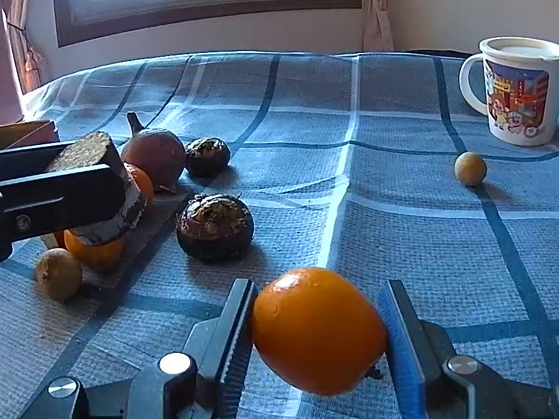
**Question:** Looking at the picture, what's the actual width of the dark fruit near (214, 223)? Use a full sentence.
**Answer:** The real width of the dark fruit near (214, 223) is roughly 4.2 centimeters.

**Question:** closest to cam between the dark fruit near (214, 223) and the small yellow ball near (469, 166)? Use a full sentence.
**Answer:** Between the dark fruit near (214, 223) and the small yellow ball near (469, 166), the lens is nearest to the dark fruit.

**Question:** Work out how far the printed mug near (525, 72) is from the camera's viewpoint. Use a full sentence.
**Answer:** Seen from the camera, the printed mug near (525, 72) lies at a depth of 30.8 centimeters.

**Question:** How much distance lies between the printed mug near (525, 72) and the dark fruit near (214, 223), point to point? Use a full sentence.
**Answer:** The segment joining the printed mug near (525, 72) and the dark fruit near (214, 223) has a length of 29.8 centimeters.

